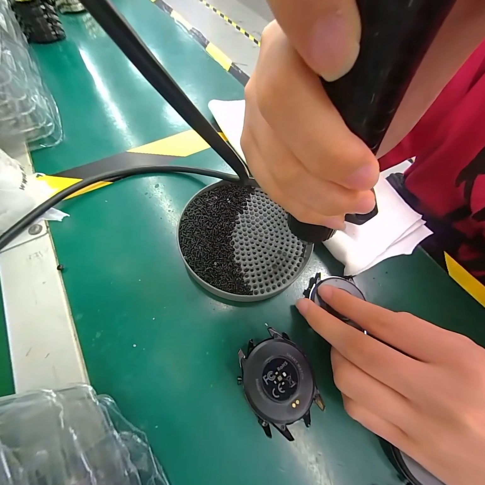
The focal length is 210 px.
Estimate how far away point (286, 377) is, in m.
0.130
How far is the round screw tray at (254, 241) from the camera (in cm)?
18.9
